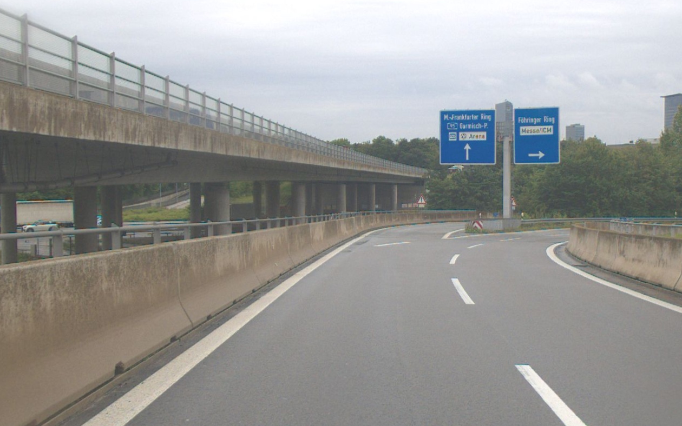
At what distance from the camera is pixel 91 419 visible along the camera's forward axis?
651cm

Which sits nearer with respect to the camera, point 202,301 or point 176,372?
point 176,372

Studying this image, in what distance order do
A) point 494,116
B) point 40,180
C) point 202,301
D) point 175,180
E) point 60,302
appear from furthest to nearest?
point 494,116 > point 175,180 > point 40,180 > point 202,301 > point 60,302

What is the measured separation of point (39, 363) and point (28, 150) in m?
17.3

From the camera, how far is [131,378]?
787 centimetres

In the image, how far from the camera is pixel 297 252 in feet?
79.4

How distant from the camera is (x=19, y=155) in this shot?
21924mm

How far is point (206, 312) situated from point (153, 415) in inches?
197

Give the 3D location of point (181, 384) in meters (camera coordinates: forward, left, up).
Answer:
(7.81, 1.40, -1.44)

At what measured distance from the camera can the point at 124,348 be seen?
7.93 metres

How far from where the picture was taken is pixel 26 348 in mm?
6108

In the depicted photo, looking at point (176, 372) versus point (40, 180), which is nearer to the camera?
point (176, 372)

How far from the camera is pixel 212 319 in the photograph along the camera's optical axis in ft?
38.8

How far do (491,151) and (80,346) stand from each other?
65.5 m

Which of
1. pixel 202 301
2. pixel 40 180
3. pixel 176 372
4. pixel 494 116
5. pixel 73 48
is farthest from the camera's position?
pixel 494 116

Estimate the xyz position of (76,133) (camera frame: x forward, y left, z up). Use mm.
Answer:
(16240, 4800, 1380)

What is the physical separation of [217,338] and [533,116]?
61827mm

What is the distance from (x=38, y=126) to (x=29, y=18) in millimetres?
1741

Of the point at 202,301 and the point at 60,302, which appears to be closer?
the point at 60,302

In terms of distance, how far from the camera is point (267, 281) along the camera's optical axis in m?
17.1

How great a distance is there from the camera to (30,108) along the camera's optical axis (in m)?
14.1

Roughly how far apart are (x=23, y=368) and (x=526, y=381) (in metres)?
4.27

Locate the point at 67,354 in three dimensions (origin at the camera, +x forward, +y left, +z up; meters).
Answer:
(6.78, 2.07, -1.03)
